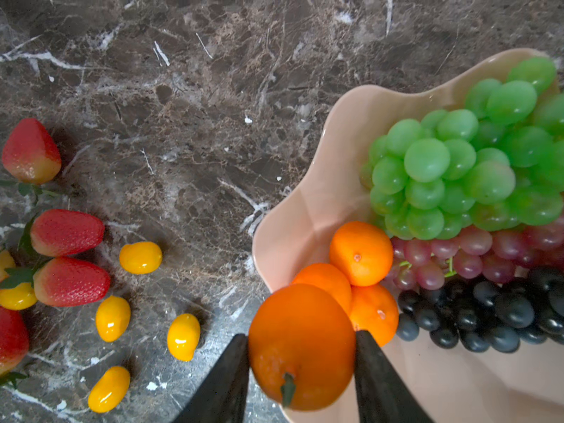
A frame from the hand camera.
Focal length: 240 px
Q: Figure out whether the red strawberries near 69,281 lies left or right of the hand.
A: left
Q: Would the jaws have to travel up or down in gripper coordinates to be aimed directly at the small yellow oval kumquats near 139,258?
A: down
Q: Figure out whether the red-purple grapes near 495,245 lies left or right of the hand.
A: right
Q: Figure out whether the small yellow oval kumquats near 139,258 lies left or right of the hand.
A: left
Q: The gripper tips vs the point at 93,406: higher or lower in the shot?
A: higher
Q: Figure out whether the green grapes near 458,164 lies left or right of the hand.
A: right
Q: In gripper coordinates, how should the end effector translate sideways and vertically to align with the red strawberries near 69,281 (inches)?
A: left: 8.0 in, down: 2.3 in
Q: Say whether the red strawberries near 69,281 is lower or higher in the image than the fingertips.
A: higher
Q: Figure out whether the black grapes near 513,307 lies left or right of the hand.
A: right
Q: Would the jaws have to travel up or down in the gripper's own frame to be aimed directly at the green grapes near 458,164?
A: up
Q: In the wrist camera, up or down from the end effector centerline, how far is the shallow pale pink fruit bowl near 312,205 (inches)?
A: up: 0.6 in
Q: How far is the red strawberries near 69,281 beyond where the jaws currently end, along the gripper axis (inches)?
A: 3.9 in
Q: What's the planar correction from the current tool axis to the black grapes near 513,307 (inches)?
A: right: 4.9 in, down: 0.9 in
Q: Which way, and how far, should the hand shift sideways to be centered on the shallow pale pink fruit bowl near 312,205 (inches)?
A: right: 0.3 in
